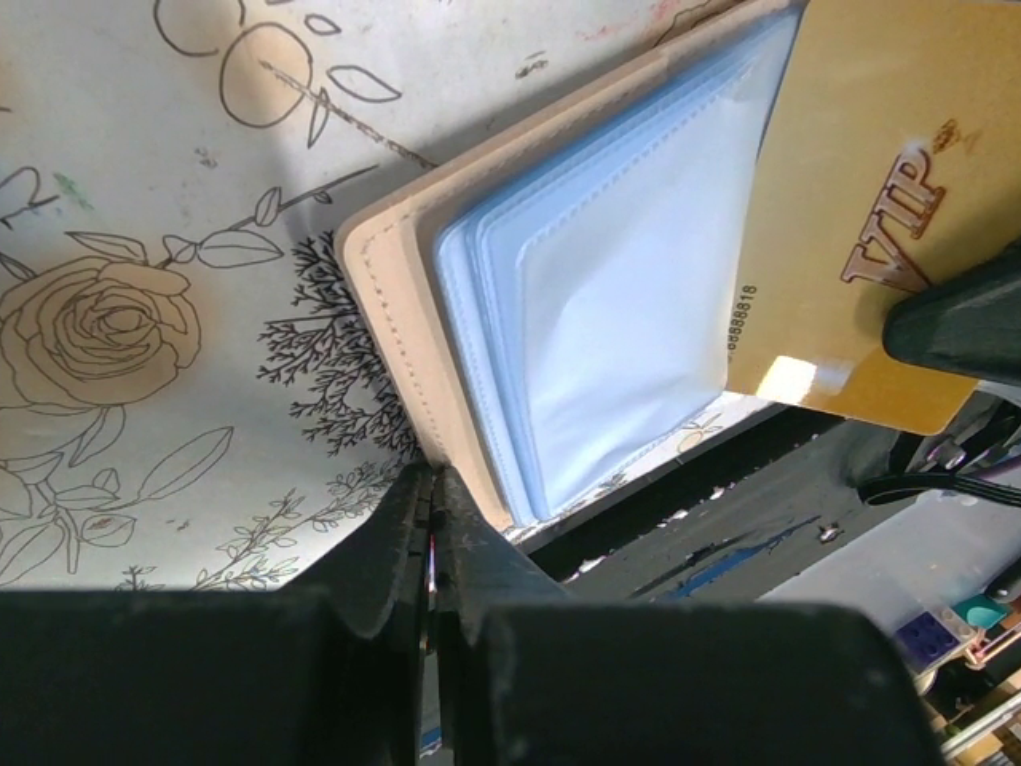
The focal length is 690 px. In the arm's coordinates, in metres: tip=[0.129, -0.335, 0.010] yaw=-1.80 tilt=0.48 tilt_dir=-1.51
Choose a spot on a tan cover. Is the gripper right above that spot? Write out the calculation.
Tan cover: pixel (391, 232)
Spot straight below the gripper: (426, 472)
Error right in the image ≈ -0.007 m
Error up in the image ≈ 0.063 m
Image right, in the arm's axes = (cos(yaw), sin(yaw)) = (cos(-1.80), sin(-1.80)) = (-0.227, -0.974)
Image up, in the arm's axes = (-sin(yaw), cos(yaw)) = (0.974, -0.227)
Move = error right · image right + error up · image up = -0.007 · (-0.227, -0.974) + 0.063 · (0.974, -0.227) = (0.063, -0.007) m
New position = tip + move = (0.129, -0.335) + (0.063, -0.007) = (0.192, -0.342) m
Length of the move = √(0.063² + (-0.007)²) = 0.063 m
Lined up (within 0.02 m)? 0.063 ≥ 0.02, so no
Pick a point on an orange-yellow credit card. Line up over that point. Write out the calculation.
Orange-yellow credit card: pixel (935, 150)
Spot straight below the gripper: (426, 472)
Error right in the image ≈ 0.083 m
Error up in the image ≈ 0.068 m
Image right, in the arm's axes = (cos(yaw), sin(yaw)) = (cos(-1.80), sin(-1.80)) = (-0.227, -0.974)
Image up, in the arm's axes = (-sin(yaw), cos(yaw)) = (0.974, -0.227)
Move = error right · image right + error up · image up = 0.083 · (-0.227, -0.974) + 0.068 · (0.974, -0.227) = (0.047, -0.096) m
New position = tip + move = (0.129, -0.335) + (0.047, -0.096) = (0.176, -0.431) m
Length of the move = √(0.047² + (-0.096)²) = 0.107 m
Lined up before moving (within 0.02 m)? 0.107 ≥ 0.02, so no
